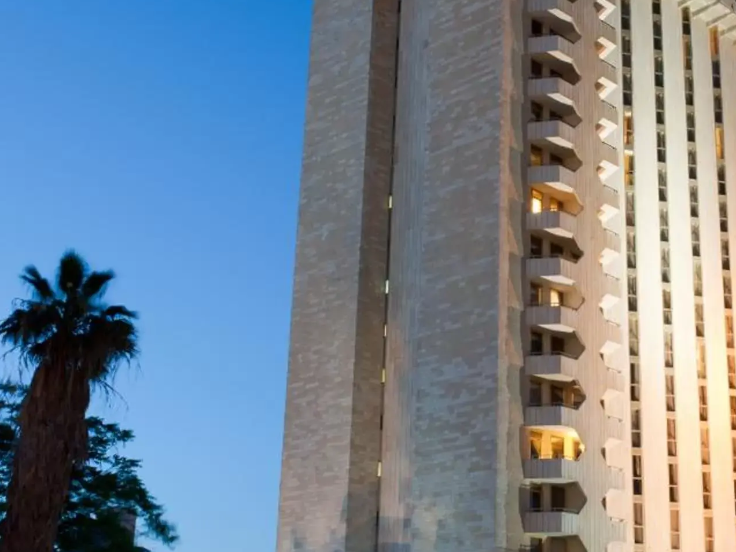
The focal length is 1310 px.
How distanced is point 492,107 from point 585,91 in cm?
669

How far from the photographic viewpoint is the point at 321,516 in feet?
236

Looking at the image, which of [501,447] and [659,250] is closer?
[501,447]

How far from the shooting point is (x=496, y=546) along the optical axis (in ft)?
207

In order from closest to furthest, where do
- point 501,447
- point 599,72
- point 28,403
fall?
point 28,403, point 501,447, point 599,72

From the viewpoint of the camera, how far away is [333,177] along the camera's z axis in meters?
78.6

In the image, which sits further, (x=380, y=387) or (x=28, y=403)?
(x=380, y=387)

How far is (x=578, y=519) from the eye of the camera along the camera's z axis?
6506 centimetres

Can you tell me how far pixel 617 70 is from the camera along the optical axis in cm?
7823

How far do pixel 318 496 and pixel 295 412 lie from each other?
17.9 ft

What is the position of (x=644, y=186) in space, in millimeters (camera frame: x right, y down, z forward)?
(16664, -5394, 77458)

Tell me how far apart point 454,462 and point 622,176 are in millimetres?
20752

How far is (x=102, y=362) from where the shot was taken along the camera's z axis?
156ft

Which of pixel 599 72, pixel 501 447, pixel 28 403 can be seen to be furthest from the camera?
pixel 599 72

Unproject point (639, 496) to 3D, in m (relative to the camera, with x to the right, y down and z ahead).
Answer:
(14.84, 12.14, 70.80)

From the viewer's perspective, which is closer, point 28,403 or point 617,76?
point 28,403

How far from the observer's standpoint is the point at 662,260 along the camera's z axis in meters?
76.9

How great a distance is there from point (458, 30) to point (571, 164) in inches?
395

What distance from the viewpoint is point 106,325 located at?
156 feet

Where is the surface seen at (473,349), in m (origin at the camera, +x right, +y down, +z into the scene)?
(5.44, 3.75, 67.13)

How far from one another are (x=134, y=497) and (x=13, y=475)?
407 inches

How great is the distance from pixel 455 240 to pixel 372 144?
10.7m

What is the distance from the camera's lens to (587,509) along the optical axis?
65.7m
